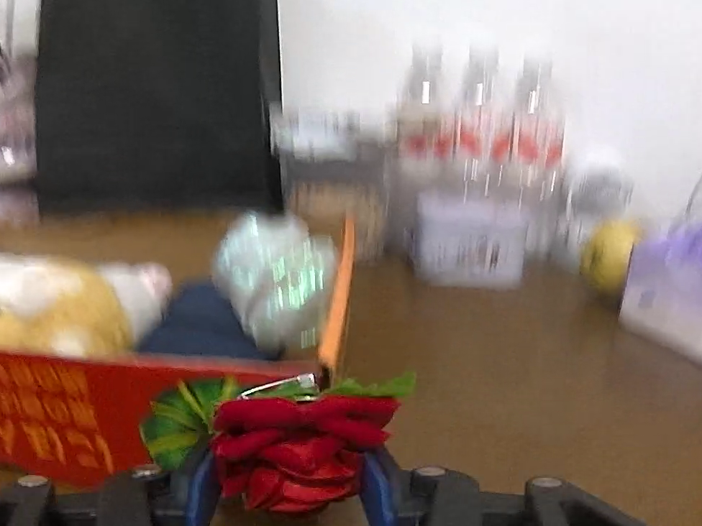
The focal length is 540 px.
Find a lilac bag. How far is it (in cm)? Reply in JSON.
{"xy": [693, 294], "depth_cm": 31.4}
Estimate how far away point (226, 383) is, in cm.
17.7
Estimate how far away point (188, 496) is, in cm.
9.7
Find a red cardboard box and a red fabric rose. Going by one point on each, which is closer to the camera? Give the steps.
Red cardboard box: at (55, 417), depth ≈ 19.6 cm
Red fabric rose: at (282, 453), depth ≈ 12.4 cm
Comparison: 12.4 < 19.6
Closer: red fabric rose
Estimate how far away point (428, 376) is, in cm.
31.1
